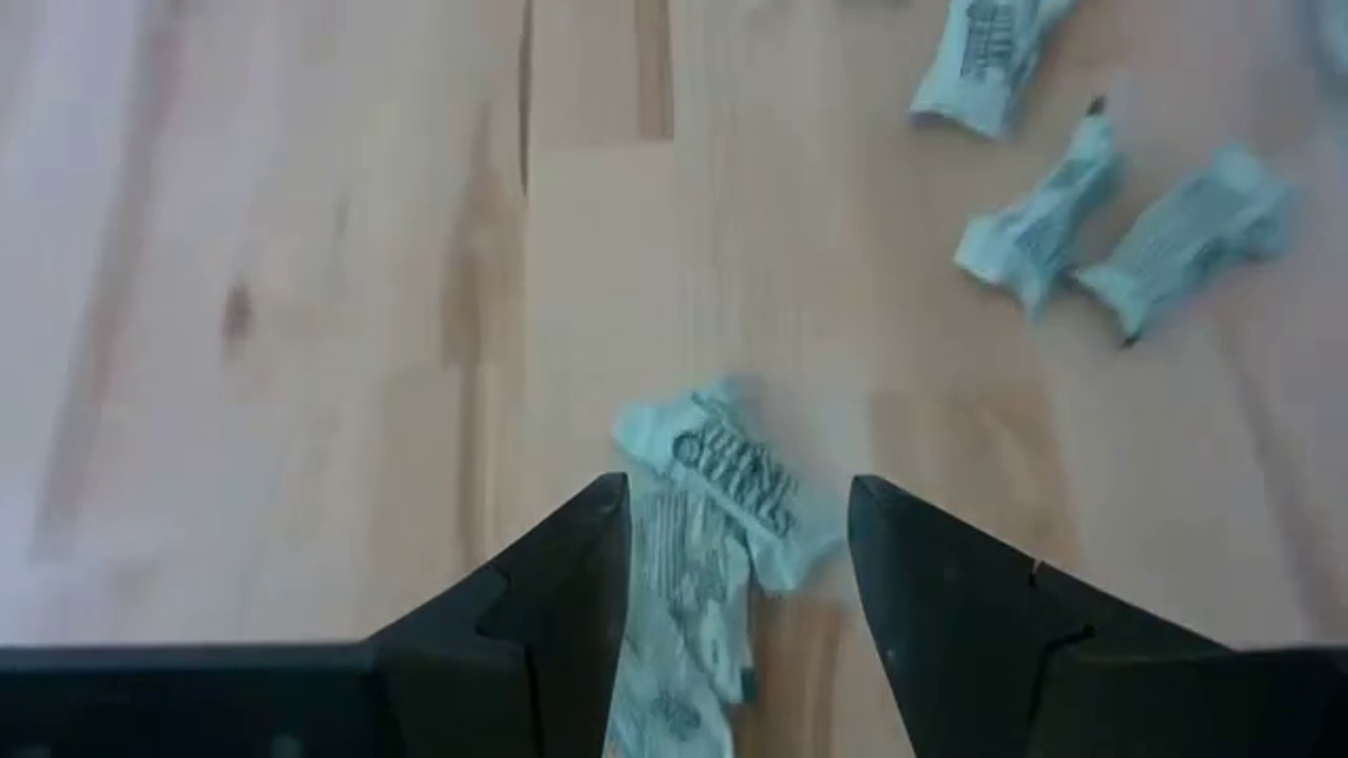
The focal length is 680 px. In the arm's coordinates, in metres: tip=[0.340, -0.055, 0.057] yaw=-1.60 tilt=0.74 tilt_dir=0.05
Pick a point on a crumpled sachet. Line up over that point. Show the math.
Crumpled sachet: pixel (706, 525)
Where the gripper would land: (740, 549)
Error right in the image ≈ -0.007 m
Error up in the image ≈ 0.006 m
Image right, in the arm's axes = (cos(yaw), sin(yaw)) = (cos(-1.60), sin(-1.60)) = (-0.029, -1.000)
Image up, in the arm's axes = (-sin(yaw), cos(yaw)) = (1.000, -0.029)
Move = error right × image right + error up × image up = -0.007 × (-0.029, -1.000) + 0.006 × (1.000, -0.029) = (0.006, 0.007) m
New position = tip + move = (0.340, -0.055) + (0.006, 0.007) = (0.346, -0.048) m
Distance to move = √(0.006² + 0.007²) = 0.009 m
Lined up before moving (within 0.02 m)? 0.009 < 0.02, so yes
